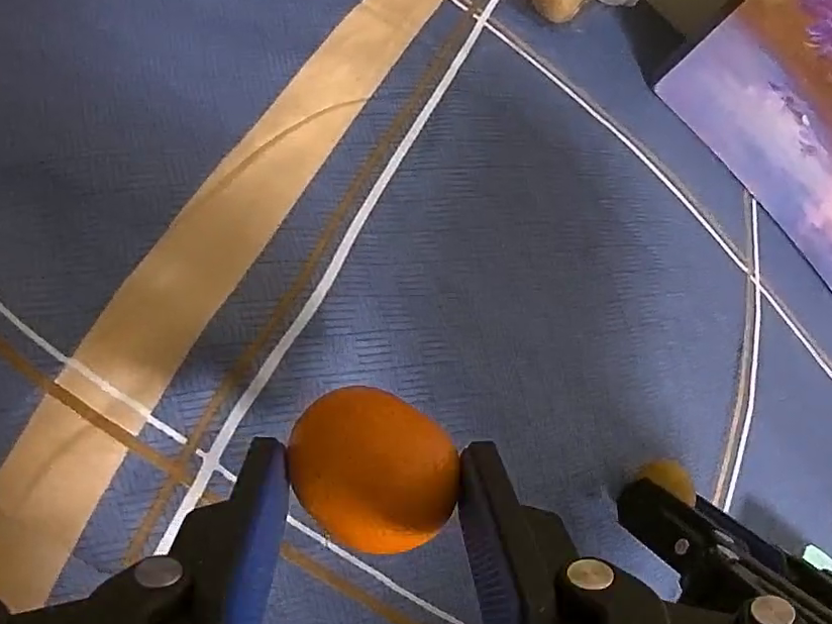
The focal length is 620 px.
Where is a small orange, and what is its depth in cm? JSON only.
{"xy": [375, 466], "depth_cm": 10.2}
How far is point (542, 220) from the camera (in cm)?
22.8
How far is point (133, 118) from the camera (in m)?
0.172
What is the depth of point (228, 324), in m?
0.165
